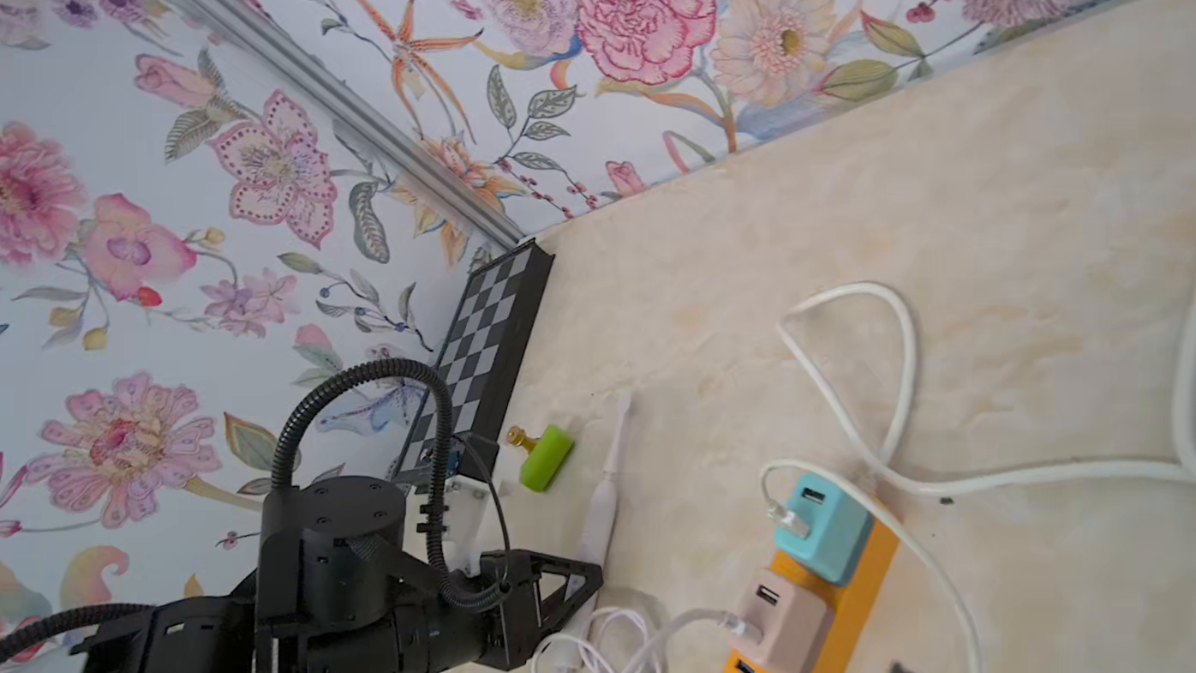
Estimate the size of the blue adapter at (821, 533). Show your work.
Real span ≈ 4.2 cm
Edges: (803, 566), (846, 492)
Span in pixels = √((846 - 803)² + (566 - 492)²) = 86 px
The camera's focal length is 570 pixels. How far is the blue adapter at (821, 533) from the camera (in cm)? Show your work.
Distance from the camera = focal length × real span / span in pixels = 570 × 4.2 / 86 = 27.8 cm
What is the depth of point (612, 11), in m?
0.544
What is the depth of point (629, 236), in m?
0.679
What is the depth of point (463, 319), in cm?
81.7
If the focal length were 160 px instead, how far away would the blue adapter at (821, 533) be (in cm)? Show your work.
Distance from the camera = focal length × real span / span in pixels = 160 × 4.2 / 86 = 7.8 cm
